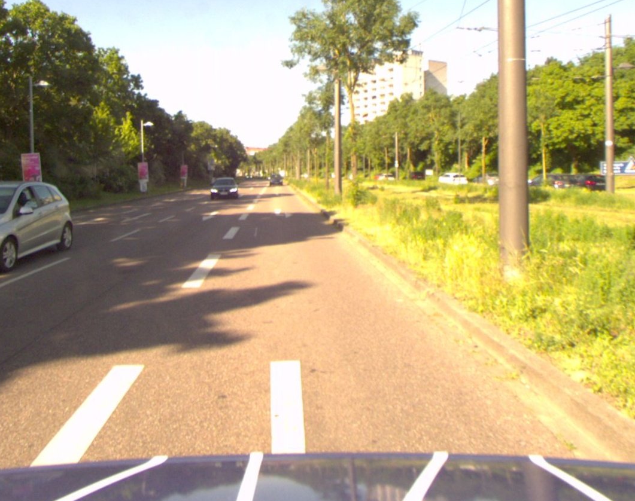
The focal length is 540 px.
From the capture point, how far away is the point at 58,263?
35.0ft

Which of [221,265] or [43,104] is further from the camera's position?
[43,104]

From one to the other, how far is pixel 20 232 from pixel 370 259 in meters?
6.52

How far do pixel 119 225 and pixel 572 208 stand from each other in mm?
16576

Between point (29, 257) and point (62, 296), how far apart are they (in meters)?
2.99

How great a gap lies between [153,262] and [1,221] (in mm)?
2931

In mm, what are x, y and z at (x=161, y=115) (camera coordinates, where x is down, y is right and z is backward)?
(-14528, -17118, -56134)

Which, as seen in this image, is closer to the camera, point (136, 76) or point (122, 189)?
point (122, 189)

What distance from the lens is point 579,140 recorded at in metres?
52.1

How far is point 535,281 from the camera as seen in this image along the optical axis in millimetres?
6164

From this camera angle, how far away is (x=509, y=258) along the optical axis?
661cm

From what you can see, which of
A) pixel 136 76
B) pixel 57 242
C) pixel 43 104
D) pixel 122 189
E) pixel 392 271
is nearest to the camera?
pixel 392 271

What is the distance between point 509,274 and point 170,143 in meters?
56.1

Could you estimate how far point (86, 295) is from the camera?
7.80 meters

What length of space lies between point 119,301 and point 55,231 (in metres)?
4.71

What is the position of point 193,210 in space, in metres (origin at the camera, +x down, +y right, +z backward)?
(-1.99, -6.26, -26.23)

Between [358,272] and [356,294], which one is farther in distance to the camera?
[358,272]

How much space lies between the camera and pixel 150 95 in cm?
5763

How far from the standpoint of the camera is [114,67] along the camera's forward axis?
50.1m

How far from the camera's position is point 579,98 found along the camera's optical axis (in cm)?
4943

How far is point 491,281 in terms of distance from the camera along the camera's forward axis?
6761mm

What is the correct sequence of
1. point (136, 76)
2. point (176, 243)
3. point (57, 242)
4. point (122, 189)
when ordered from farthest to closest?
point (136, 76)
point (122, 189)
point (176, 243)
point (57, 242)

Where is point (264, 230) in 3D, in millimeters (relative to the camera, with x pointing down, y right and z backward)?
(-640, -1707, -16442)
